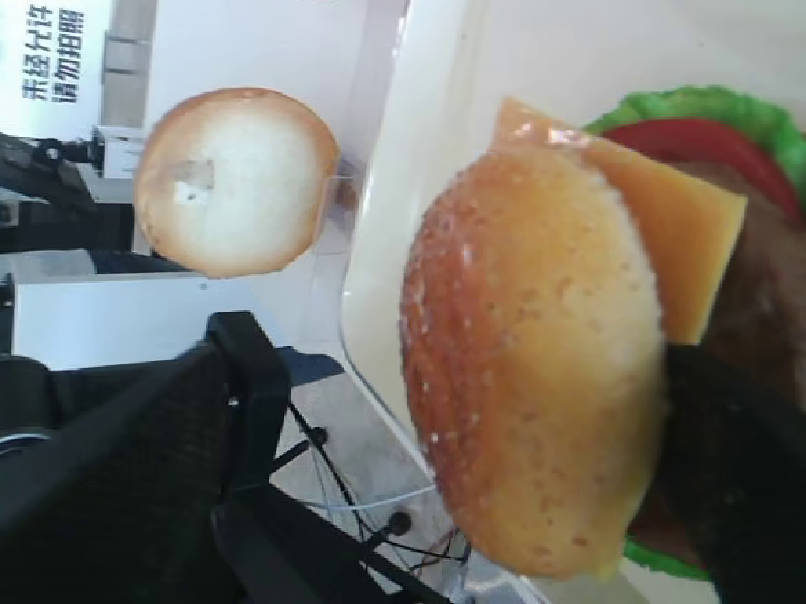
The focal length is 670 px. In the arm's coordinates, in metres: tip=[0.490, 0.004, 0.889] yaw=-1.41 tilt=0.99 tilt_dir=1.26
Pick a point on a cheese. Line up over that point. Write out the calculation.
Cheese: at (687, 218)
Where the gripper would land: (722, 351)
Offset right in the picture ≈ 0.026 m (measured parallel to the ground, though from here the point appears left of the landing spot)
Offset up in the picture ≈ 0.031 m
Picture right, in the arm's axes = (cos(yaw), sin(yaw)) = (cos(-1.41), sin(-1.41)) = (0.160, -0.987)
Picture up, in the arm's axes = (-sin(yaw), cos(yaw)) = (0.987, 0.160)
Move = offset right × picture right + offset up × picture up = 0.026 × (0.160, -0.987) + 0.031 × (0.987, 0.160) = (0.035, -0.021) m
Target = tip + move = (0.490, 0.004) + (0.035, -0.021) = (0.525, -0.017) m
Distance to move = √(0.035² + (-0.021)²) = 0.041 m
Lined up to begin with (within 0.02 m)? 0.041 ≥ 0.02, so no
